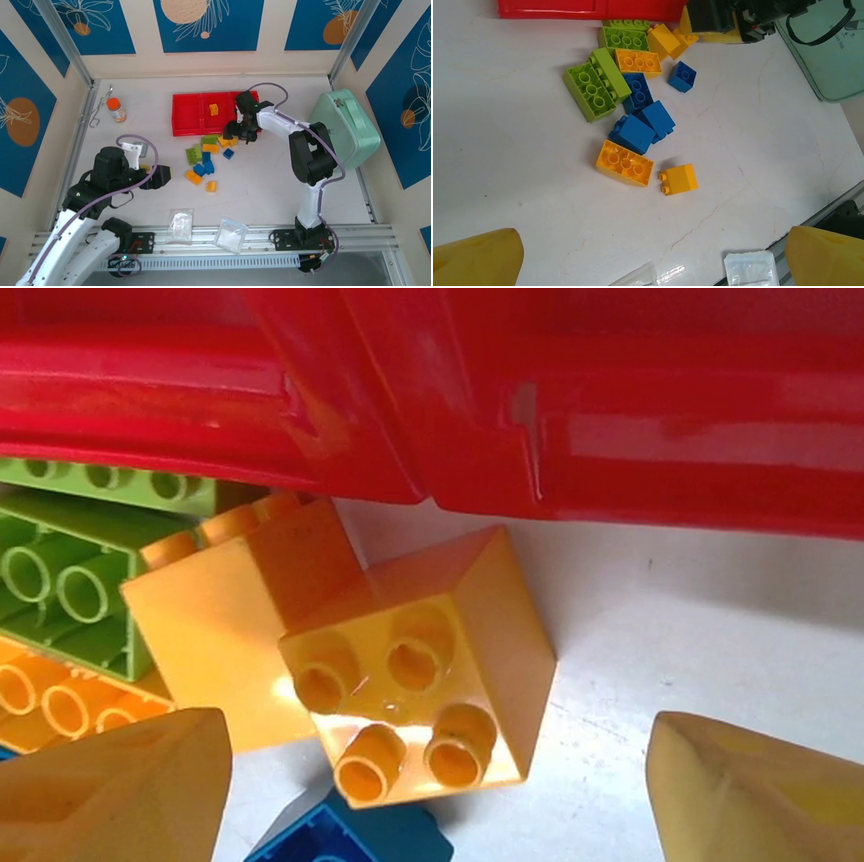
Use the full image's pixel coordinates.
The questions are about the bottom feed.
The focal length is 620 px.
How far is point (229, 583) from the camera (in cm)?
10.7
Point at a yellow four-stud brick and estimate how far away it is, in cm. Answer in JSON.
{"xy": [419, 684], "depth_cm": 9.0}
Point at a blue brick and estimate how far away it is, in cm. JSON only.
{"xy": [347, 857], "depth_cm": 12.7}
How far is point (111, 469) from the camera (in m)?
0.12
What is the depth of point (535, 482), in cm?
7.7
